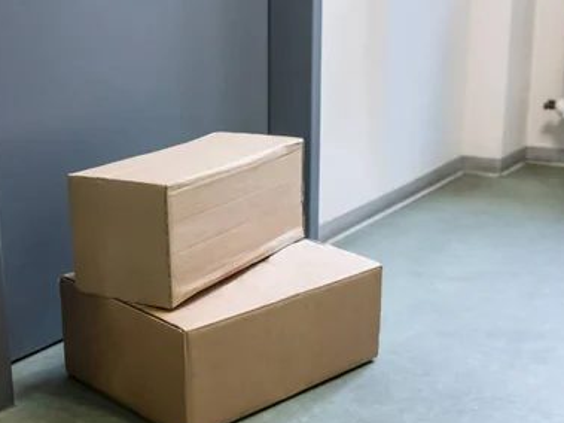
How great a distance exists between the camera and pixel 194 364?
1.49 metres

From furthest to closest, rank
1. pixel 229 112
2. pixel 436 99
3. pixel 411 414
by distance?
pixel 436 99
pixel 229 112
pixel 411 414

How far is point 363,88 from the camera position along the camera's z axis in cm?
271

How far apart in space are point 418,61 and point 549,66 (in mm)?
787

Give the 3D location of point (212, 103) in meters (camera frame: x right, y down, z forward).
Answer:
(-0.17, -0.27, 2.23)

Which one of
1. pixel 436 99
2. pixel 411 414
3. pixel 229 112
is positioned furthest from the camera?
pixel 436 99

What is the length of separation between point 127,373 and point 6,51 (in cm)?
65

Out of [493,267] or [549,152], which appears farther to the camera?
[549,152]

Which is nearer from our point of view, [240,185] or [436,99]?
[240,185]

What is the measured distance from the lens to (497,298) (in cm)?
221

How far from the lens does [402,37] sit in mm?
2914

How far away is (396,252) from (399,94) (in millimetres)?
648

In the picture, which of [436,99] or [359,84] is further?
[436,99]

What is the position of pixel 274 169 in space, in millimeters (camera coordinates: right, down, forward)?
(-15, -83, 1758)

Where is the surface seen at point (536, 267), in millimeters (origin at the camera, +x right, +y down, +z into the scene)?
(689, 151, 2429)

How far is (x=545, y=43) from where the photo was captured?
3539 millimetres

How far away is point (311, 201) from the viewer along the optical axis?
2.41m

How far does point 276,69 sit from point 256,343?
1018 mm

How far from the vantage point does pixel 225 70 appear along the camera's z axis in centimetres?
227

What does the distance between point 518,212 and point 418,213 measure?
331mm

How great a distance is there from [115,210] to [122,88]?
1.61 feet

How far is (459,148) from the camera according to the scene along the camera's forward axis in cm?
347

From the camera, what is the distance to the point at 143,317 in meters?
1.55
